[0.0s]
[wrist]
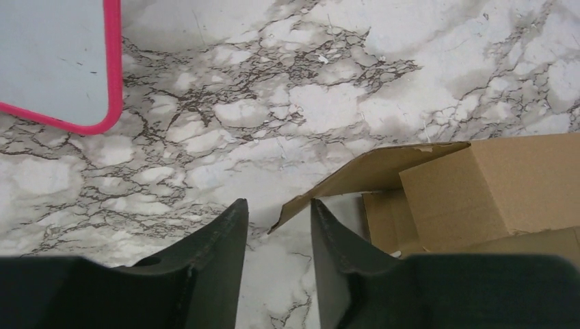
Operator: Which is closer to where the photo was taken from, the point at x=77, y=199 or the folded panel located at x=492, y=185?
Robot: The folded panel located at x=492, y=185
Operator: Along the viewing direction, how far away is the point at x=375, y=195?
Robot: 22.4 cm
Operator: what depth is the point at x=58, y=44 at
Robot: 14.2 cm
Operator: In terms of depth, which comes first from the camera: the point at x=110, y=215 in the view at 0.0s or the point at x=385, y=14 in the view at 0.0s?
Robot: The point at x=110, y=215 in the view at 0.0s
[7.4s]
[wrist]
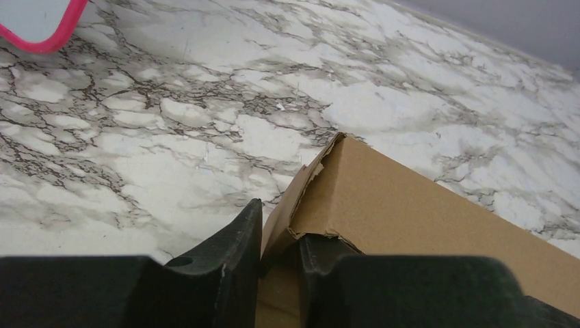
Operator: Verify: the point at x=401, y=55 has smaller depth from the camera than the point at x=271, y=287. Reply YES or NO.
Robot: NO
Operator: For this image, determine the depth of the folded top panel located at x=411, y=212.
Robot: 11.4 cm
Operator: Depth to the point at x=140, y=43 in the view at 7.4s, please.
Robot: 25.5 cm
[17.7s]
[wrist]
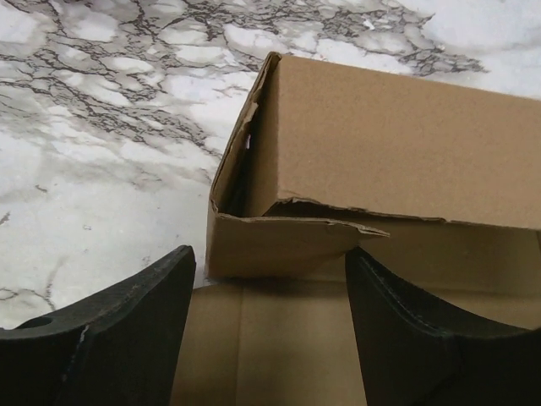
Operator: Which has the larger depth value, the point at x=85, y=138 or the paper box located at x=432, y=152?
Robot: The point at x=85, y=138
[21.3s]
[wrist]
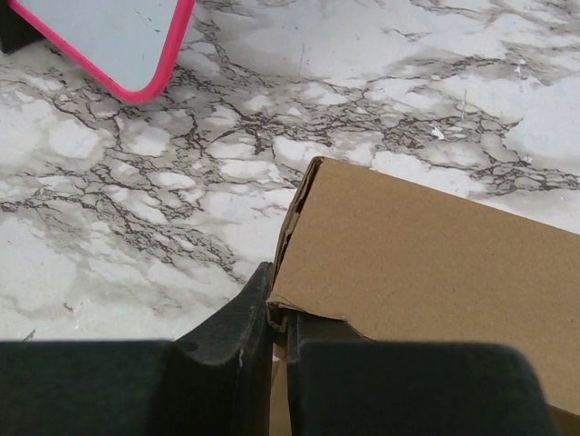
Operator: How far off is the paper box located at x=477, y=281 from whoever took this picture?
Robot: 10.1 cm
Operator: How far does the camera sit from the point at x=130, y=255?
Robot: 20.0 cm
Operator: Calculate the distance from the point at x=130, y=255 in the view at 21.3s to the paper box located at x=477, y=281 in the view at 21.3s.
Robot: 16.3 cm
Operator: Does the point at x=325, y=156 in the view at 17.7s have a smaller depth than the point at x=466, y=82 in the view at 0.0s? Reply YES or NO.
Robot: YES
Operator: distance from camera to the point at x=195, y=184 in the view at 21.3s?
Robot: 21.9 cm
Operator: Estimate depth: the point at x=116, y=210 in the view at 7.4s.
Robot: 17.5 cm
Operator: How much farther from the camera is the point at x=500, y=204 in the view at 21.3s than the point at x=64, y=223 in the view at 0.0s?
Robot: 3.0 cm
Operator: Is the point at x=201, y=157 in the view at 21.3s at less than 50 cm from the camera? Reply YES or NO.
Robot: YES
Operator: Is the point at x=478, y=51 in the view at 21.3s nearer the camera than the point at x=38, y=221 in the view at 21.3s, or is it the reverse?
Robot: The point at x=38, y=221 in the view at 21.3s
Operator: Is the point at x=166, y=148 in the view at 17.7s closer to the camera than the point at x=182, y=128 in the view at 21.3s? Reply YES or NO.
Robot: YES
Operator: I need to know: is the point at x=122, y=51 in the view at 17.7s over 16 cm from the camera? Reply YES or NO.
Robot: YES
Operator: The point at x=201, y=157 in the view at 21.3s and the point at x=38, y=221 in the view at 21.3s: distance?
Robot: 9.1 cm
